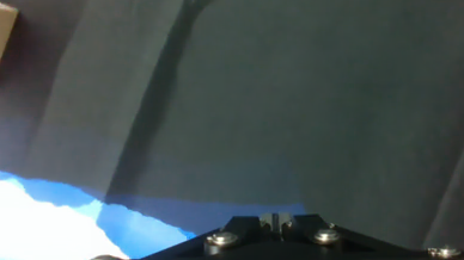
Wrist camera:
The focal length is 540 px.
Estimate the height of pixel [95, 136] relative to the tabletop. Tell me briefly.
Its height is 0.0 inches.
